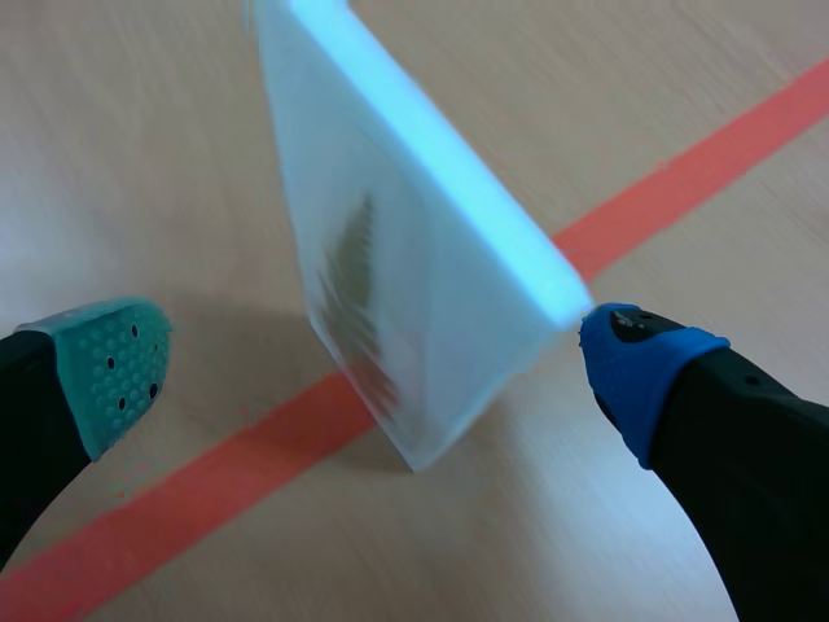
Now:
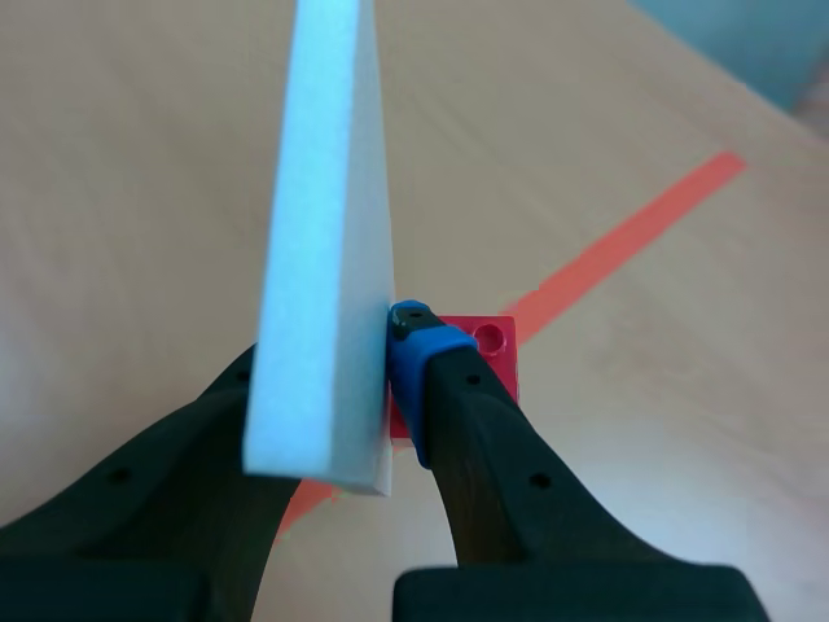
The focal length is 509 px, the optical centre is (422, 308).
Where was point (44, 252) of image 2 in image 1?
[104, 81]
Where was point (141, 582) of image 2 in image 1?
on the gripper
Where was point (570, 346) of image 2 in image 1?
[761, 208]
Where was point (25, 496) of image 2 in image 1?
hidden
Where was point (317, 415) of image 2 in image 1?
moved
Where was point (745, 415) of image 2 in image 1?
out of view
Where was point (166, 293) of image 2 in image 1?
[242, 129]
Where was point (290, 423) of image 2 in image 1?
moved
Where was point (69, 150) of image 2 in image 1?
out of view
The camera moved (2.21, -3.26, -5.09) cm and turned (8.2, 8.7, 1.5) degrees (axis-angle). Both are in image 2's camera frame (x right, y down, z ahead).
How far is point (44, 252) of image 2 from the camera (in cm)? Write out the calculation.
Match in image 1: (104, 81)
Lens distortion: small
Corrected for the turn = (104, 81) rotated by (-8.2, -8.7, -1.5) degrees = (1, 153)
Shift in y = 153 - 252 = -99 px
Pixels from centre = 153 - 308 = -155 px
Depth = (focal length · move down - pixels from centre · move ahead) / shift = (509 · (-3.26) - (-155) · (-5.09)) / (-99) = (-1659.34 - 788.95) / (-99) = -2448.29 / (-99) = 24.7 cm
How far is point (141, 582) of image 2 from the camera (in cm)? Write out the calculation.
Match in image 1: it moves with the camera, so can't triangulate
Depth ≈ 4.4 cm
